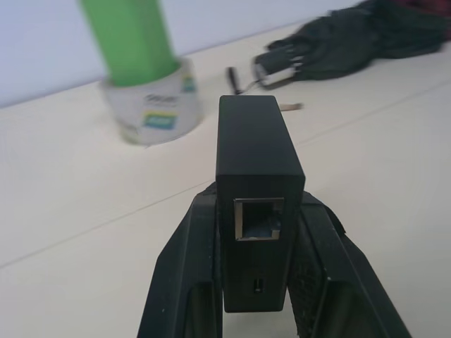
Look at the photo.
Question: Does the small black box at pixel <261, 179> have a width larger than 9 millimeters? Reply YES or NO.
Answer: YES

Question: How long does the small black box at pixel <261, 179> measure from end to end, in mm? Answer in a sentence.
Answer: End to end, the small black box at pixel <261, 179> spans about 68 millimeters.

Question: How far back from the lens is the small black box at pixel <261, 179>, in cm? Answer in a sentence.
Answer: The distance between the lens and the small black box at pixel <261, 179> is 6.2 centimeters.

